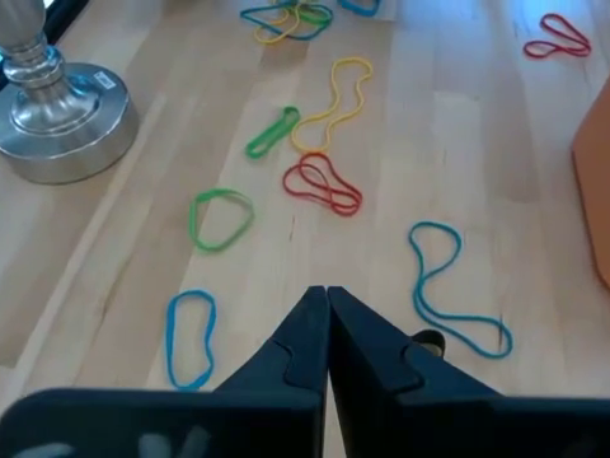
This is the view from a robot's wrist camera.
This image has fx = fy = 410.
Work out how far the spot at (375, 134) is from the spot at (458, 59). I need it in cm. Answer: 15.9 centimeters
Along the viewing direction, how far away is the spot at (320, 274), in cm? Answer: 32.0 centimeters
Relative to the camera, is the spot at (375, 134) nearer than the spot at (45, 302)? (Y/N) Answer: N
